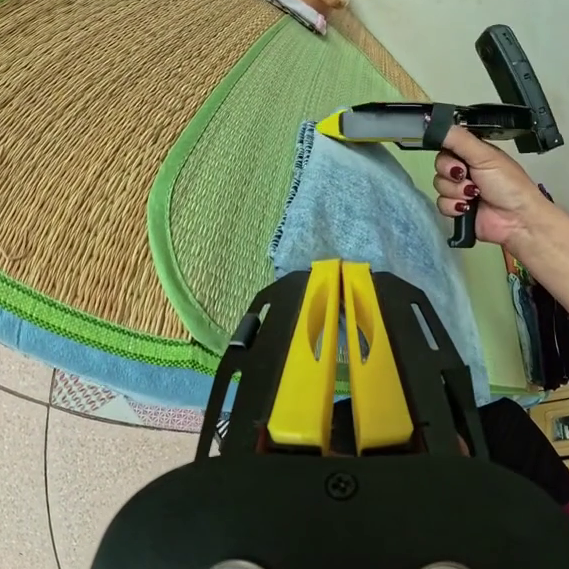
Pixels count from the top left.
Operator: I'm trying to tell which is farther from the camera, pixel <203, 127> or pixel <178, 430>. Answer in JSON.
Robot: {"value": "pixel <178, 430>"}
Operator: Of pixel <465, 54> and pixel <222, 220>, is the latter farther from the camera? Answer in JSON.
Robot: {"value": false}
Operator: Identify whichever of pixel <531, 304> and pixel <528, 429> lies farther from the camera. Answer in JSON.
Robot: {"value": "pixel <531, 304>"}
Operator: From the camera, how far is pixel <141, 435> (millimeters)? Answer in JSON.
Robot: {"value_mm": 1066}
